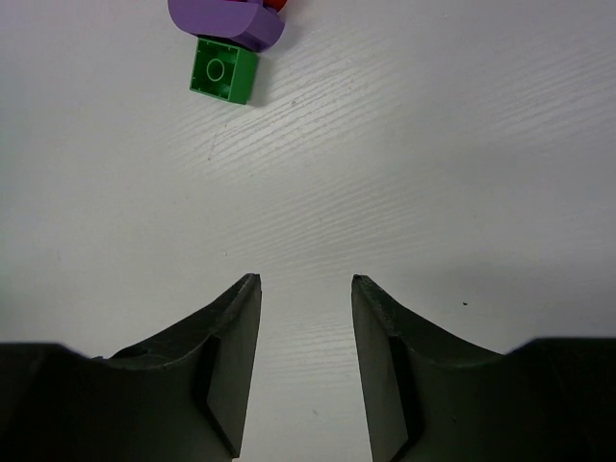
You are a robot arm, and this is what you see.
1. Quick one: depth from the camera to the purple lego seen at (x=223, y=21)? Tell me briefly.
Roughly 8.2 in from the viewpoint.
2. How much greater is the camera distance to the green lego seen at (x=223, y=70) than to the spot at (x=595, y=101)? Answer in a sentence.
That's about 2.1 in.
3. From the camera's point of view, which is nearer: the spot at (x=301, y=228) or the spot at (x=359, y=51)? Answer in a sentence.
The spot at (x=359, y=51) is nearer the lens.
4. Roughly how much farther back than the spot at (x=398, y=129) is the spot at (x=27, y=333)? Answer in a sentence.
My estimate is 7.6 in.
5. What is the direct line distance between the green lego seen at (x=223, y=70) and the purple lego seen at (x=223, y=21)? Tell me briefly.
Estimated: 1.1 in.
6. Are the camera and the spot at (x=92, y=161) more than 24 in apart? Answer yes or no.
no
